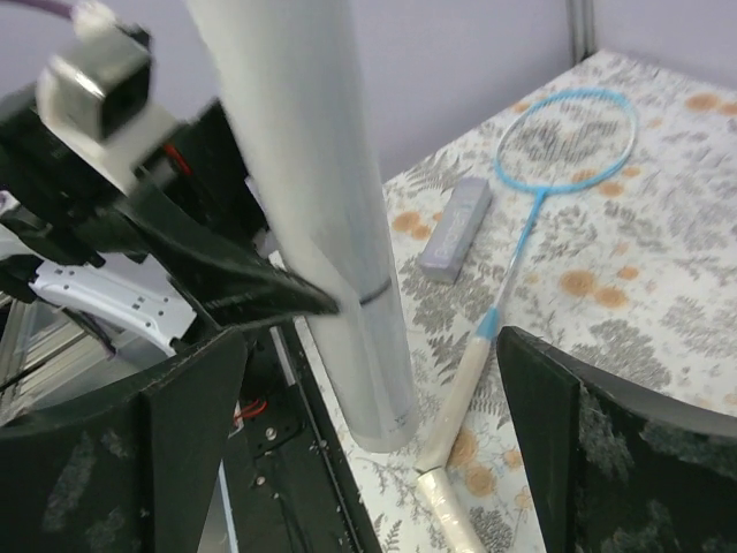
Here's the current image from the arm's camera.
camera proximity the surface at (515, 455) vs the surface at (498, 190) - The surface at (515, 455)
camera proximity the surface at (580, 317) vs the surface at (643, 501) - The surface at (643, 501)
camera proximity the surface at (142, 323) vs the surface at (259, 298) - The surface at (259, 298)
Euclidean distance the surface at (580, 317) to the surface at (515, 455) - 17.2 cm
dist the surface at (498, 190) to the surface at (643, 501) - 64.9 cm
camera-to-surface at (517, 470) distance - 43.0 cm
